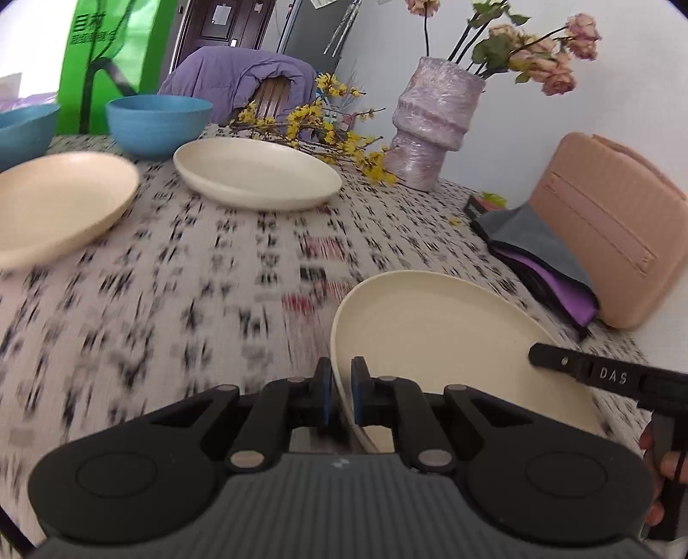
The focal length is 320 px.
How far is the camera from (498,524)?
0.038 m

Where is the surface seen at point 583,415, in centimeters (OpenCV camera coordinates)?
(16.5, 8.8, 16.1)

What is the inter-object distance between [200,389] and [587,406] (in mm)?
243

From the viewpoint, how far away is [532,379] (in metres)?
0.203

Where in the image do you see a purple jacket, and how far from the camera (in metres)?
(241, 78), 0.924 metres

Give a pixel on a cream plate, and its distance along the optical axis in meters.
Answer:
(452, 336), 0.227 meters

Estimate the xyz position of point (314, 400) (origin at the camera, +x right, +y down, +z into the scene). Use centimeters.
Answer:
(-0.9, 3.5, 9.4)

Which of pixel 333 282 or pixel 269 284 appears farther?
pixel 333 282

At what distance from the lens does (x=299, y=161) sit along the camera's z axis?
0.413 meters

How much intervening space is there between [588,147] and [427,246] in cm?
37.8

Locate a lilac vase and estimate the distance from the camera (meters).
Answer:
(434, 125), 0.486 meters

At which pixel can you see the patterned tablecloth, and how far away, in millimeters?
[194, 280], 207 millimeters

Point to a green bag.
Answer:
(116, 52)

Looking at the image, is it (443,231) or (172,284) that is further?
(443,231)

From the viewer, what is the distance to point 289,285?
23.6cm

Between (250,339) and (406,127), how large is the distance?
47.5cm

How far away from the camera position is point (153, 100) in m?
0.360

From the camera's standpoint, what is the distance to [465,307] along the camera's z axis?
9.74 inches

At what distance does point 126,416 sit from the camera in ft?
0.388

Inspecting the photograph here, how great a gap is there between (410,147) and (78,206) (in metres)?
0.510

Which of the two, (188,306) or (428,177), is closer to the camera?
(188,306)

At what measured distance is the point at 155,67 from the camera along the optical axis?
1.255ft
